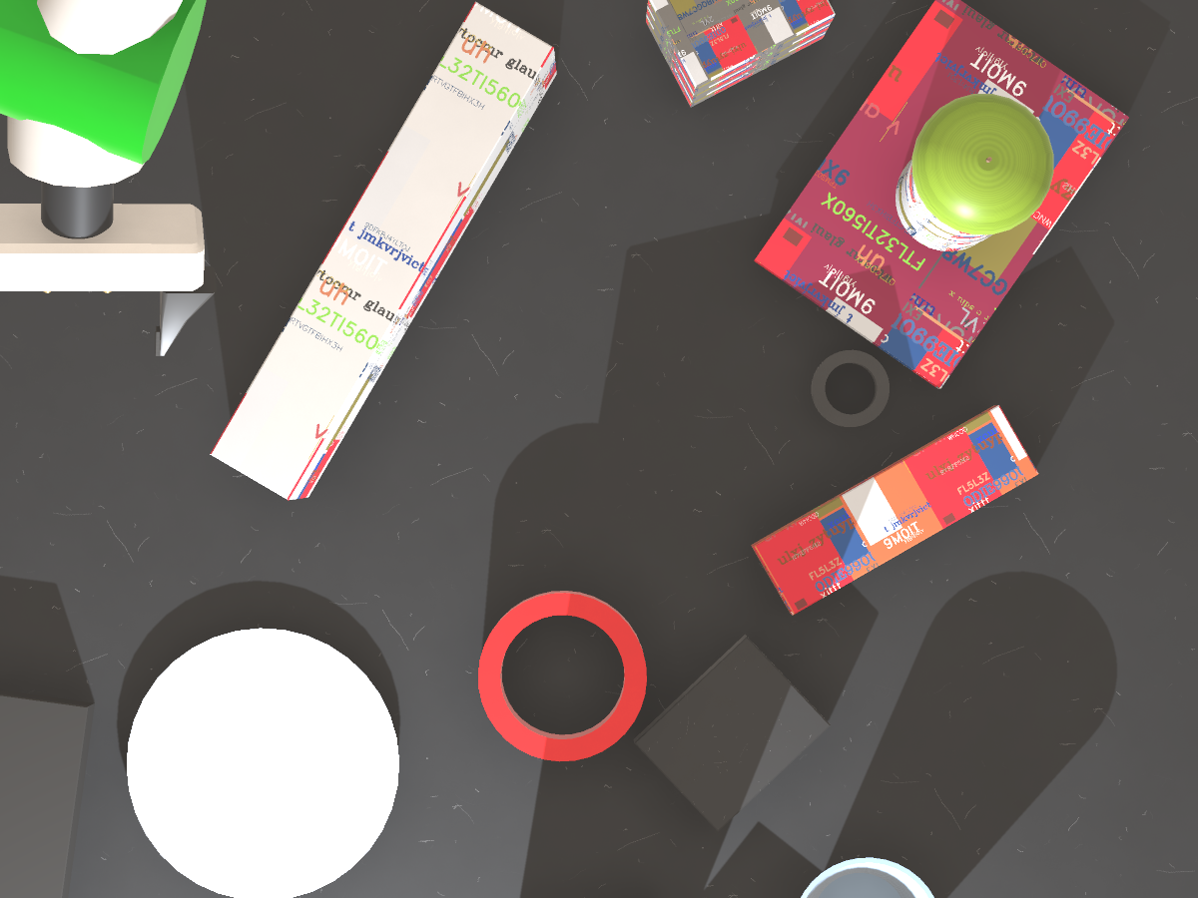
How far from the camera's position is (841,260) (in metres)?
2.92

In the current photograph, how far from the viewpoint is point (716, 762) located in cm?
290.0

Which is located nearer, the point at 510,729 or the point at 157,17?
the point at 157,17

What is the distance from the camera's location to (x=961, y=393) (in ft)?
9.64

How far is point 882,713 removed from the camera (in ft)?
9.64

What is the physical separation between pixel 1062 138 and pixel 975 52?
0.247 ft

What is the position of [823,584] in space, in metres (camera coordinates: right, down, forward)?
(0.137, 0.083, 2.898)

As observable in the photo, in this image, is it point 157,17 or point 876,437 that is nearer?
point 157,17

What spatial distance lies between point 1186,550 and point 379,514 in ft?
1.64

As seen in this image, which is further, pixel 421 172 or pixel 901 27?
pixel 901 27

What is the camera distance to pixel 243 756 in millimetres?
2934

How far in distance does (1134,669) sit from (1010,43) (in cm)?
39.5

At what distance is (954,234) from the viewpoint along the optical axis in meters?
2.73

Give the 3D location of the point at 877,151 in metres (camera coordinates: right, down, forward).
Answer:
(0.171, -0.183, 2.918)

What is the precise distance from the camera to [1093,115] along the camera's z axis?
9.573ft

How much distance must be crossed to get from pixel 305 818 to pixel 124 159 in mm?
490

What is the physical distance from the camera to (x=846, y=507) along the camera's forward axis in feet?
9.51
